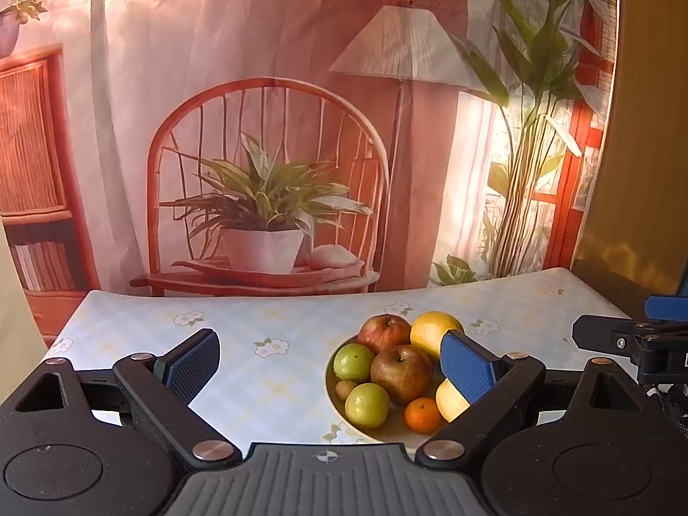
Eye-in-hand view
- the green round fruit at pixel (351, 364) grasp width: 40 mm.
- the green round fruit at pixel (351, 364) z-depth: 413 mm.
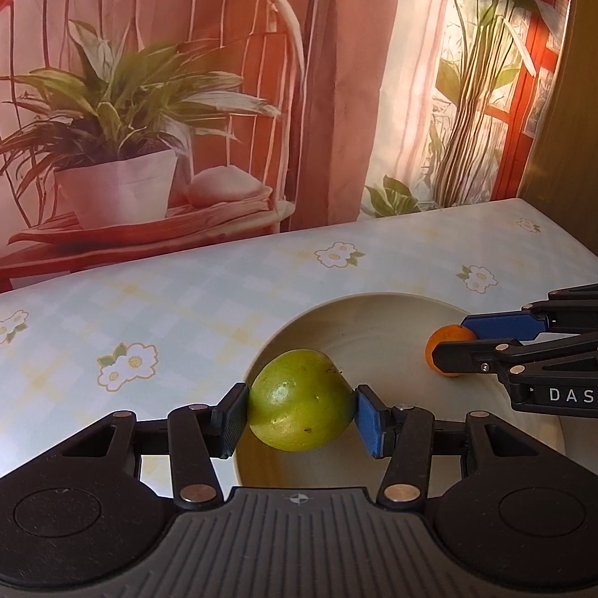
- the green fruit at pixel (302, 402) grasp width: 43 mm.
- the small orange z-depth: 201 mm.
